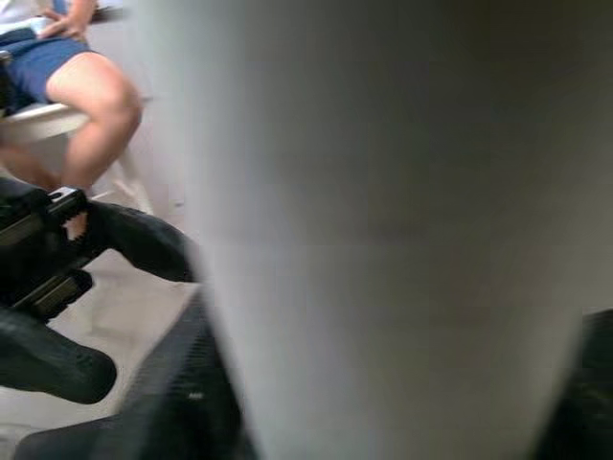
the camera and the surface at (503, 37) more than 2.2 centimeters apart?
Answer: Yes.
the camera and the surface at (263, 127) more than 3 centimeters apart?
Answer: Yes.
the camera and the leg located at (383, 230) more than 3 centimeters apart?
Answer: Yes.
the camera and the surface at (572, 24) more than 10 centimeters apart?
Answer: No.
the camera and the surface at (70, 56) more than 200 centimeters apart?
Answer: No.
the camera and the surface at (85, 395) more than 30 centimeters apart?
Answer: No.
